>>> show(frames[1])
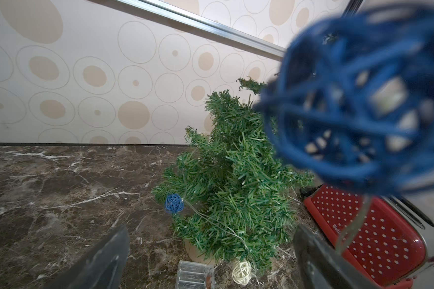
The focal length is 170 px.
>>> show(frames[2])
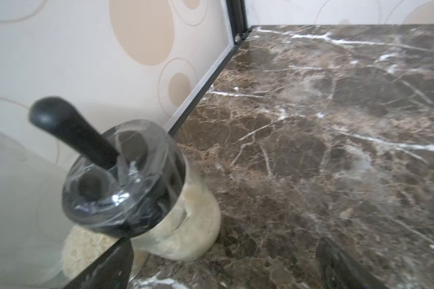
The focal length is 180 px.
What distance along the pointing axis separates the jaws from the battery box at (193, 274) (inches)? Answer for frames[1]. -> 5 inches in the pointing direction.
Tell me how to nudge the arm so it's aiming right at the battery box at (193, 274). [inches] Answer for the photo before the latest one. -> Go 1 inch to the left and 12 inches down.
